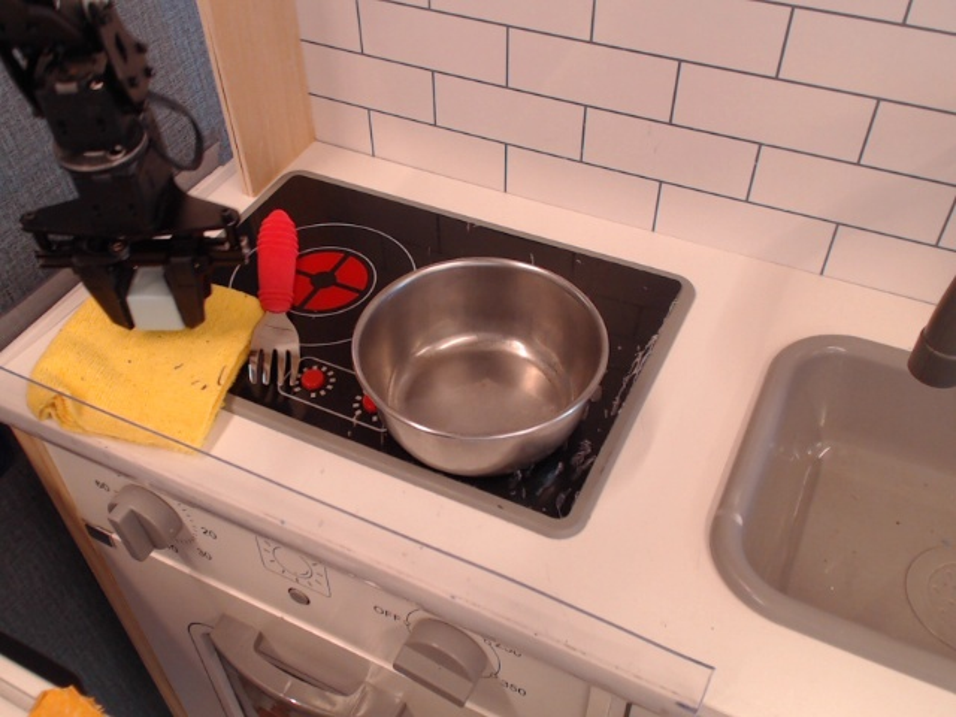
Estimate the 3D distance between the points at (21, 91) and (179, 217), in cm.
8.7
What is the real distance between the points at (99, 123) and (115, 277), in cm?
10.4
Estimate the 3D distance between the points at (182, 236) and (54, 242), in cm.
6.6
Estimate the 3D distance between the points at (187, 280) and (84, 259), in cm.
4.8
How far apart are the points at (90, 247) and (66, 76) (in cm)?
9.5
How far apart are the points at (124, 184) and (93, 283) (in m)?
0.066
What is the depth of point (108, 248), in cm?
44.5
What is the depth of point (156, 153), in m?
0.430
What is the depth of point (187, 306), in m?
0.461
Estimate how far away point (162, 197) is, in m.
0.437
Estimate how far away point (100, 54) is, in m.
0.380
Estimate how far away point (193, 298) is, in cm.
45.6
